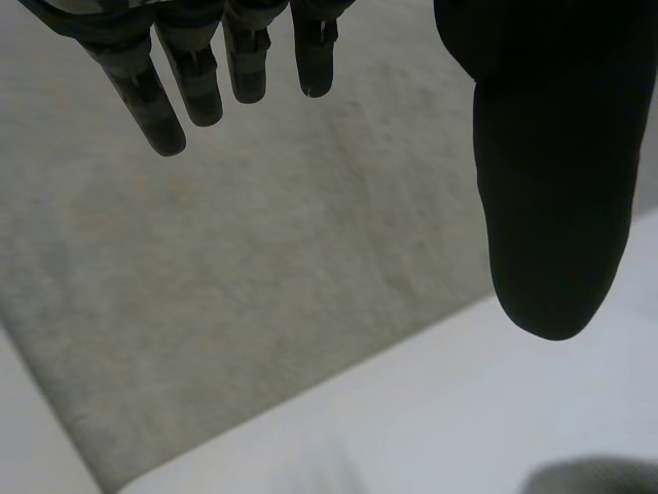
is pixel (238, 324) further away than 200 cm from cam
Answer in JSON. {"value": false}
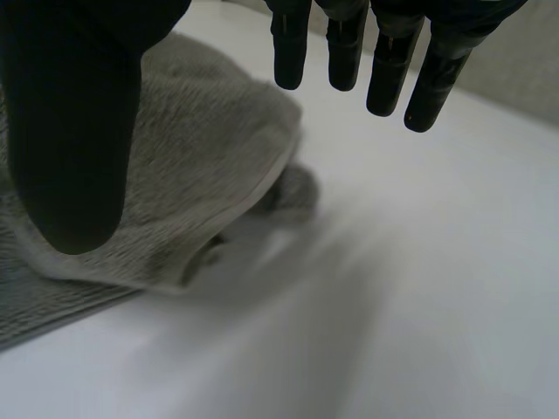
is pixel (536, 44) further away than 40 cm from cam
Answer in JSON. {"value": true}
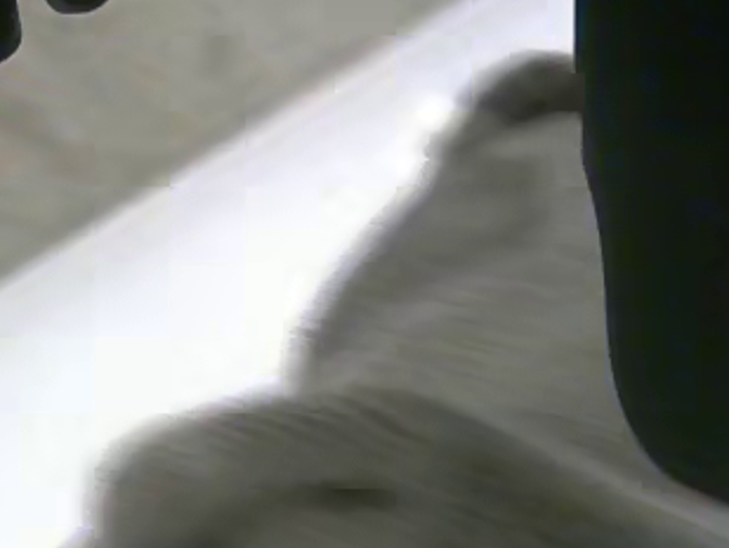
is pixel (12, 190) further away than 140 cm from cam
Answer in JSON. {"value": false}
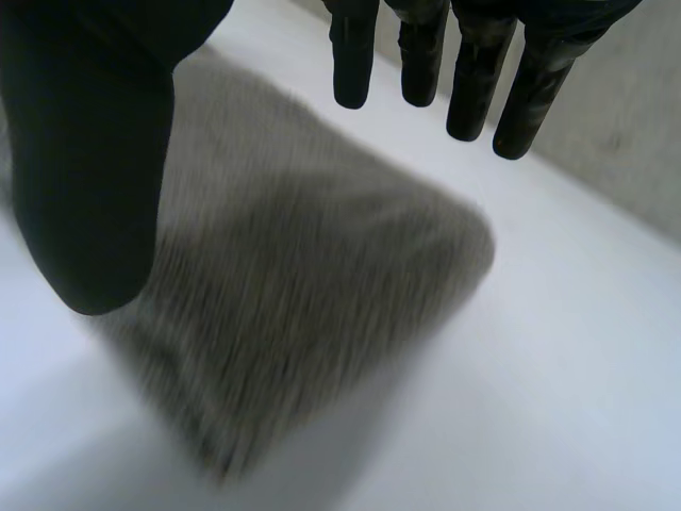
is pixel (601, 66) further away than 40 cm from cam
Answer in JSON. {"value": true}
